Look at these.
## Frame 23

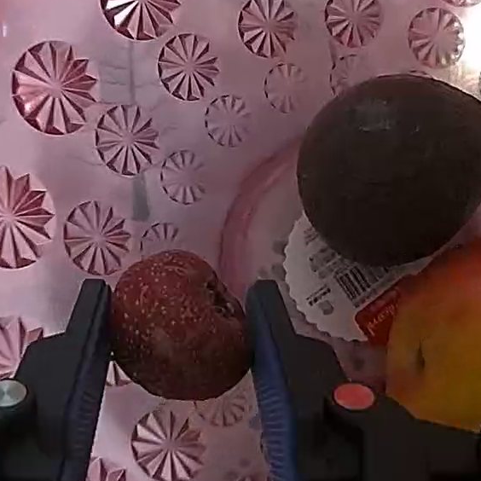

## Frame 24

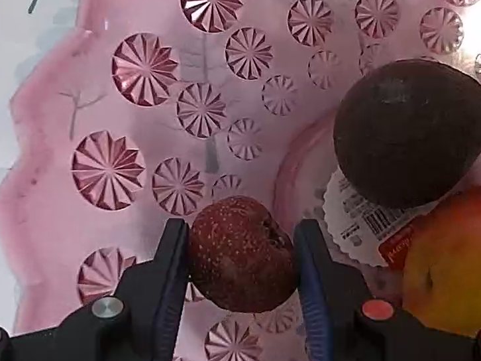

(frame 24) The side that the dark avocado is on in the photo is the right.
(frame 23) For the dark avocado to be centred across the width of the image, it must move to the left.
